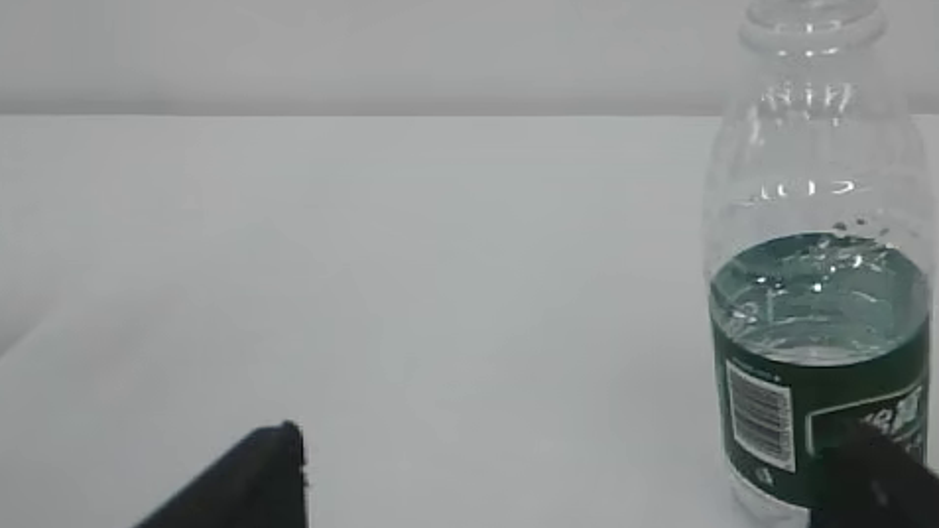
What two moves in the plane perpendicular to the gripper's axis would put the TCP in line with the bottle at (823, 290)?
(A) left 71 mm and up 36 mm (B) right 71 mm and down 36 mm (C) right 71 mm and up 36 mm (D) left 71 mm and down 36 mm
B
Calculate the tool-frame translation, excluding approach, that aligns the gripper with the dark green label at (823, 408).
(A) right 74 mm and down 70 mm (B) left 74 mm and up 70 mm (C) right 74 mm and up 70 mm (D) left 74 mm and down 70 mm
A
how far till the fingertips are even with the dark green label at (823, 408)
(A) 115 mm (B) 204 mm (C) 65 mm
A
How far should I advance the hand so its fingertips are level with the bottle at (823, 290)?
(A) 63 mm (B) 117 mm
B
